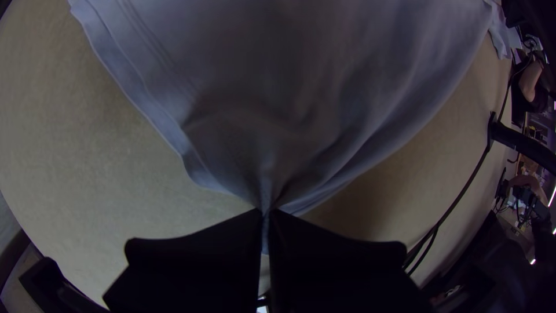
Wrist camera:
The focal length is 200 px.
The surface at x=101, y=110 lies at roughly 8.3 centimetres from the camera.
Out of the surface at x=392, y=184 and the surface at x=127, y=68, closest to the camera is the surface at x=127, y=68.
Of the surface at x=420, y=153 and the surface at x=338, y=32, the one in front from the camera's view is the surface at x=338, y=32.
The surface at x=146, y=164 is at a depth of 9.8 centimetres.
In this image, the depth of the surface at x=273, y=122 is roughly 9.6 centimetres.
